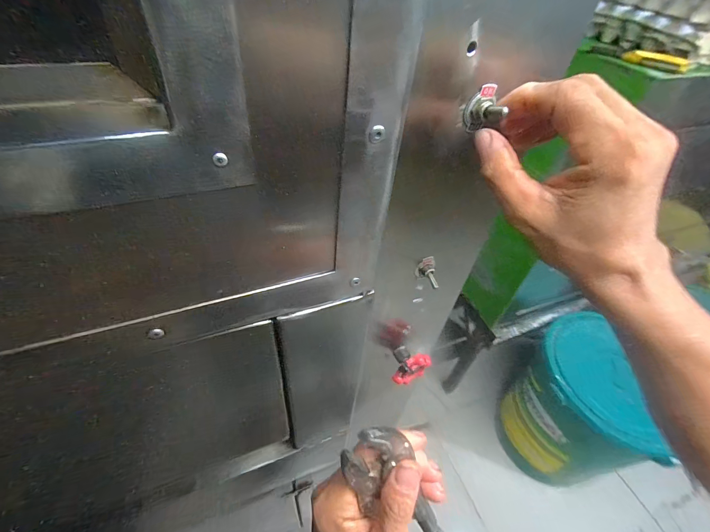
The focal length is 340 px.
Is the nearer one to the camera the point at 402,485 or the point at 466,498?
the point at 402,485

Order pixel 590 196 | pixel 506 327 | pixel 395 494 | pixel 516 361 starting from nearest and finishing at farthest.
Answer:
pixel 590 196, pixel 395 494, pixel 506 327, pixel 516 361

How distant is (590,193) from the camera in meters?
0.17

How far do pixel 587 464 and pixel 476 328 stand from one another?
57.0 cm

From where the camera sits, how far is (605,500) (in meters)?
1.10

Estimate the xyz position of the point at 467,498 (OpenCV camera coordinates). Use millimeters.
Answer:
(410, 843, 1217)

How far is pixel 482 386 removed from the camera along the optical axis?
54.00 inches

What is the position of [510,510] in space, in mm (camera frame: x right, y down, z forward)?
(547, 861, 1183)

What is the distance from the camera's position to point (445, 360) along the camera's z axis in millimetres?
1422

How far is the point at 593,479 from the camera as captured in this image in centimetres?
111.9

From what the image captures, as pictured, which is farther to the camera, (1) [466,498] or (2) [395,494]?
(1) [466,498]

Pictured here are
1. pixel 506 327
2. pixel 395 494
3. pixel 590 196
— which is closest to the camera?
pixel 590 196

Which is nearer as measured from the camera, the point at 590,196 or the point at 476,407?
the point at 590,196

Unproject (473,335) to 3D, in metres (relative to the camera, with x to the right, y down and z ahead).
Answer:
(0.419, 0.244, 1.184)

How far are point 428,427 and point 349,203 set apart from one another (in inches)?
55.62

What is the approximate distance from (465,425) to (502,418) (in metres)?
0.15

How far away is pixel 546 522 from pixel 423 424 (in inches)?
19.39

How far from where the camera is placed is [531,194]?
196 mm

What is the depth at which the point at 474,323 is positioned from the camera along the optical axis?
3.826 feet

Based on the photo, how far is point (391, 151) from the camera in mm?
184

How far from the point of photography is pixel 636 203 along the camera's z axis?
173 mm

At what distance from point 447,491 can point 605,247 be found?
4.550 feet

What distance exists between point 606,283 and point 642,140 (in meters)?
0.08
